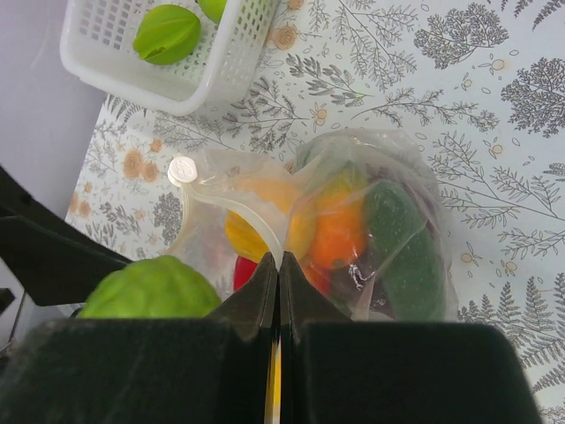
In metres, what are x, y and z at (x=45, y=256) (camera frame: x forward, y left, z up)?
(0.181, 0.125, -0.022)

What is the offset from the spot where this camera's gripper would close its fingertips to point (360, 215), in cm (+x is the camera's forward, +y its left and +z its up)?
(8.7, -5.4, 2.0)

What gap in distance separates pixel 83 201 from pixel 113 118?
0.15 m

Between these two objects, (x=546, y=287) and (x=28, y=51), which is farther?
(x=28, y=51)

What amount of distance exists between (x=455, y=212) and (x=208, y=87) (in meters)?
0.25

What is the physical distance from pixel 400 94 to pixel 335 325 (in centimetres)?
34.2

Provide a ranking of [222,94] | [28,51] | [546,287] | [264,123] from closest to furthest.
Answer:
[546,287], [222,94], [264,123], [28,51]

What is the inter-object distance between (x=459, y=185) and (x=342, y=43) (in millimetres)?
188

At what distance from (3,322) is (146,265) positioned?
2.444 ft

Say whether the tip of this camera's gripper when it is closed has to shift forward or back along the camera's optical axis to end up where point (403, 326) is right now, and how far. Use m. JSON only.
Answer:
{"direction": "back", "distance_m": 0.115}

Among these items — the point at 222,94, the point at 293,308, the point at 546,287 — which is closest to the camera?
the point at 293,308

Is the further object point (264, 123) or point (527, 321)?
point (264, 123)

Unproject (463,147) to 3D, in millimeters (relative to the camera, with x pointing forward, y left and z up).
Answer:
(307, -160, 60)

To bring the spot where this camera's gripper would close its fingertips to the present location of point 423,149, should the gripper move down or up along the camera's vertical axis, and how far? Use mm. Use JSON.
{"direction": "up", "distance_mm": 81}

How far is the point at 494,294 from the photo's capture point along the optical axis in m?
0.29

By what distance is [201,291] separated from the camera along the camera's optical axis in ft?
0.52

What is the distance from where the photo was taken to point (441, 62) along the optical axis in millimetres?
315

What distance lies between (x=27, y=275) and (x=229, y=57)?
0.817ft

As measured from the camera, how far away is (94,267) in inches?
7.28

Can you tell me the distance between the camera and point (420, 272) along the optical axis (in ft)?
0.84

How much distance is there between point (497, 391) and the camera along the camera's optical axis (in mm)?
30

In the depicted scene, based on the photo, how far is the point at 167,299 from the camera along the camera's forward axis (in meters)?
0.15

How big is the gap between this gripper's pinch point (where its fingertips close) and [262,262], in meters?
0.02

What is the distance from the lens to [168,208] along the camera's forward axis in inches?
19.11

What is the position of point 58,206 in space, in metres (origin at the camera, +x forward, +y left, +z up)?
(0.638, 0.416, 0.018)

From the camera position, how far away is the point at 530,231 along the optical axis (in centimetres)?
28.2

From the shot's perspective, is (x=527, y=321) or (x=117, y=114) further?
(x=117, y=114)
